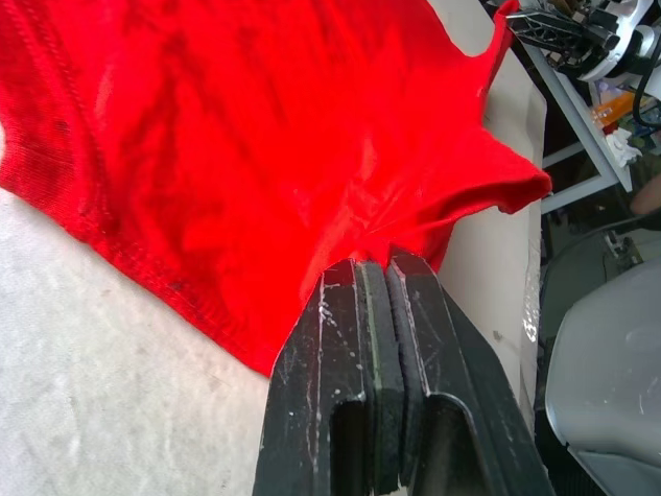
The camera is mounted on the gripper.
Tell me how far into the scene the spot at pixel x=238, y=159 sits, measured from the camera. (Unit: inches) A rough figure will do.
Roughly 6 inches from the viewpoint.
Answer this for the image: the spot at pixel x=346, y=113 closer to the camera than the spot at pixel x=68, y=256?
nope
How much distance separates the camera from the spot at pixel x=206, y=86, in inches? A rough figure will do.
The spot at pixel x=206, y=86 sits about 6 inches away.
